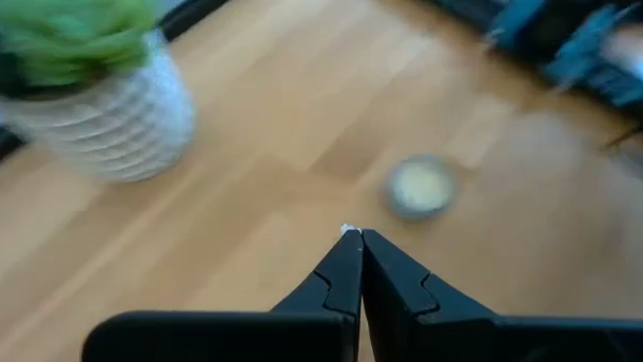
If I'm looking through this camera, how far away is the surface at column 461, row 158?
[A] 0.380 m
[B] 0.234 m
[A] 0.380 m
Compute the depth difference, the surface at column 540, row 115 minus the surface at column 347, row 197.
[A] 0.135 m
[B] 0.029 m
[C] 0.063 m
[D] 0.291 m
[C] 0.063 m
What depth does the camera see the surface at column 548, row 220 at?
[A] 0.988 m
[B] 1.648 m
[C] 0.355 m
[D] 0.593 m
[C] 0.355 m
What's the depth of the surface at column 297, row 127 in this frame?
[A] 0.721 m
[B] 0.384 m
[B] 0.384 m
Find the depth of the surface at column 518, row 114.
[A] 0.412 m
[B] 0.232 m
[A] 0.412 m
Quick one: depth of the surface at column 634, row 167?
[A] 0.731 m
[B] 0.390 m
[B] 0.390 m
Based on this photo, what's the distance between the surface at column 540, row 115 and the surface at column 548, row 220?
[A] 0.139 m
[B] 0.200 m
[A] 0.139 m
